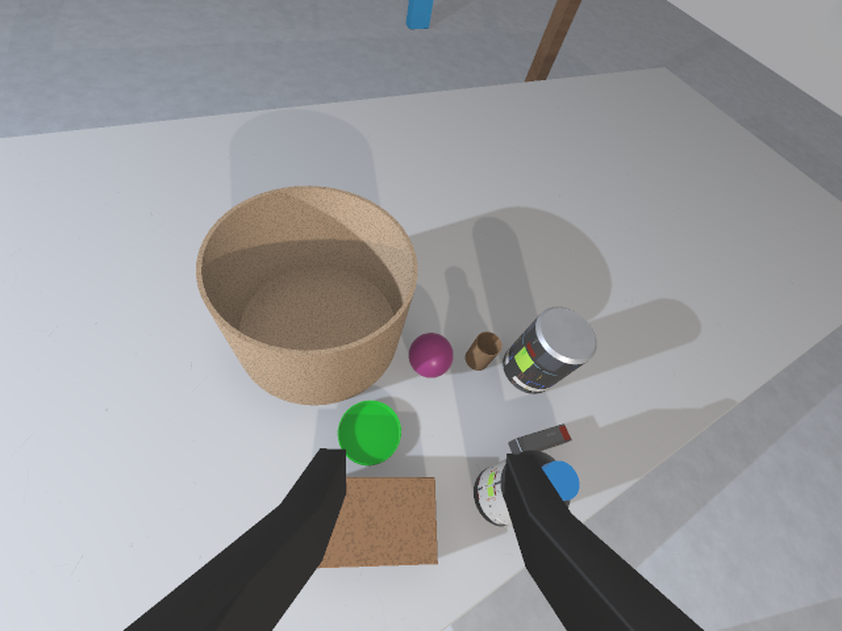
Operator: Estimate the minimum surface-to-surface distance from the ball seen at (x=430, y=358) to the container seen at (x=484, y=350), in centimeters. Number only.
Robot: 2.6
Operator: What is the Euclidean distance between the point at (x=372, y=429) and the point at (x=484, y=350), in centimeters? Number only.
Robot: 18.4
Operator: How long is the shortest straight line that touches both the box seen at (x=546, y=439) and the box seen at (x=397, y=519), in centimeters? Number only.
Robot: 11.0
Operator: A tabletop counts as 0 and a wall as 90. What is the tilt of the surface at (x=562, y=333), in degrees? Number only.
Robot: 0
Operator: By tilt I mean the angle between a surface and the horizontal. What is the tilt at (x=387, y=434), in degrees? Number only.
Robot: 0
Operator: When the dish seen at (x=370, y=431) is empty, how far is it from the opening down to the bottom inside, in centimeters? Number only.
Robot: 0.9
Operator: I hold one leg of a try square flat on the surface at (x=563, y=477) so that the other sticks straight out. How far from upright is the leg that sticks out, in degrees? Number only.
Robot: 0
